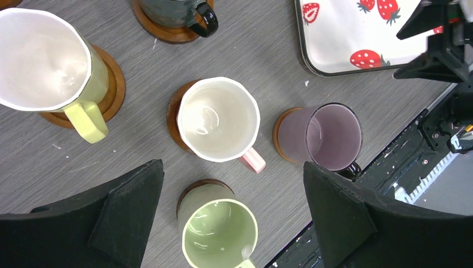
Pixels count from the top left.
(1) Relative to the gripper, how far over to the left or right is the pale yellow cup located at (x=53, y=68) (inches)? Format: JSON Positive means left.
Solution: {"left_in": 8.3}
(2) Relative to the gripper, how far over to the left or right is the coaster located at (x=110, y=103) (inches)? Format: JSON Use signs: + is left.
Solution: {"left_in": 6.3}
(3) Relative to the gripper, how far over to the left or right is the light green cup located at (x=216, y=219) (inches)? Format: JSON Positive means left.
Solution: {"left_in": 1.1}
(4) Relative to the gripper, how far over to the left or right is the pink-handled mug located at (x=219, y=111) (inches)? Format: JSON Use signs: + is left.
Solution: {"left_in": 0.8}
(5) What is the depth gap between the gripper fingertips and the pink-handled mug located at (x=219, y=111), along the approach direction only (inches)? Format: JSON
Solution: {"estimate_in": 6.2}
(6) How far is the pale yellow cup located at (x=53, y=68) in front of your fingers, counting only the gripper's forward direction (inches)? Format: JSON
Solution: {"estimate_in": 6.2}
